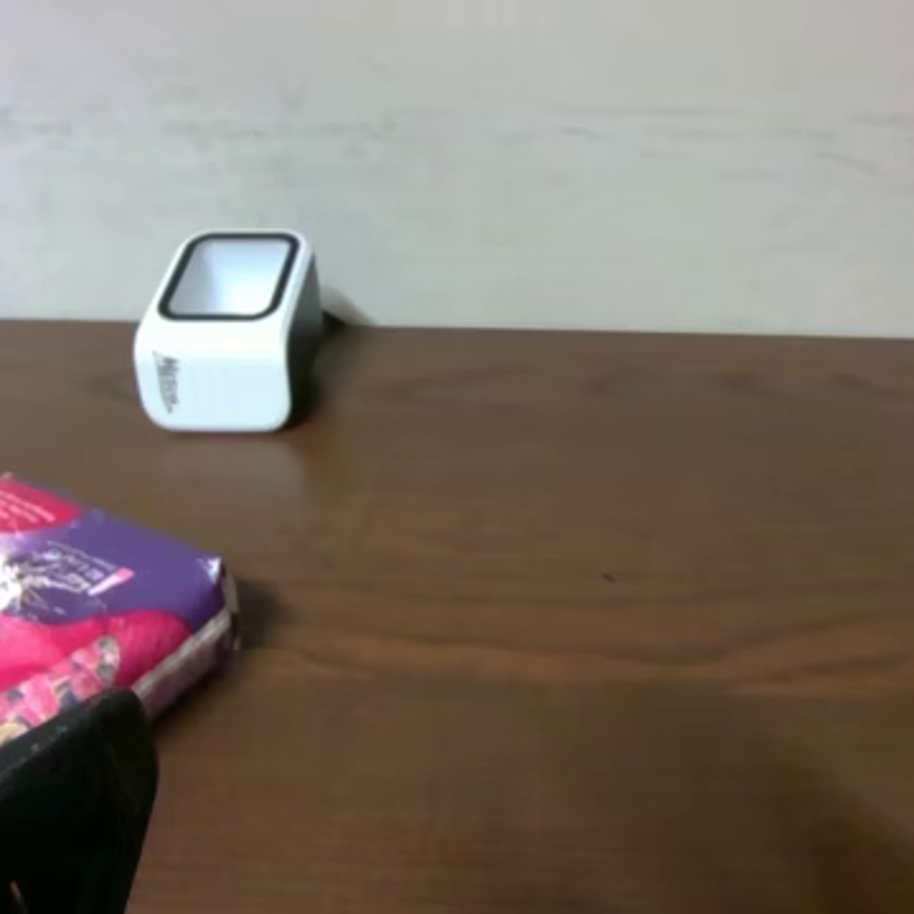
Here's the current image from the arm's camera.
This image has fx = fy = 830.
Sideways distance, fingertips to the pink-purple package located at (26, 605)?

172 millimetres left

quick check: the small white box-shaped barcode scanner located at (229, 333) left or right of the tool tip

left

The pink-purple package located at (26, 605): how far in front of the fingers, along the direction the hand points?

149 millimetres

Tell me the distance between the camera and the small white box-shaped barcode scanner located at (229, 333).

461 millimetres

